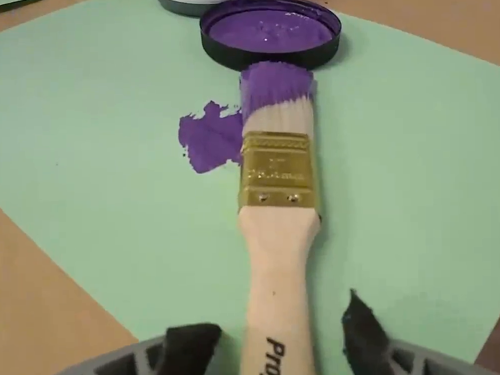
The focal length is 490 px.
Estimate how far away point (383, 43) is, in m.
0.26
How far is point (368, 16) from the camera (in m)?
0.28
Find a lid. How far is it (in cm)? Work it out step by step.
Pixel: (263, 26)
Endpoints: (202, 33), (341, 31)
Size in the image = sqrt((341 - 202)**2 + (33 - 31)**2) = 139 px
Real size ~ 7.1 cm
Depth = focal length * real size / size in the image = 490 * 7.1 / 139 = 25.0 cm
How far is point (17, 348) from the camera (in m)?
0.12
